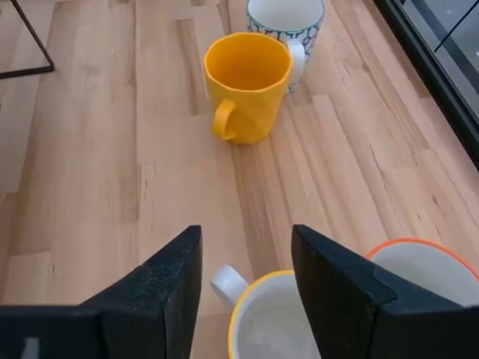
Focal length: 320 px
In the direction the gripper is pointing, how far off is the orange mug? [cm] Answer: 30.0 cm
you need to point at the orange mug - up or down in your camera picture? Answer: Up
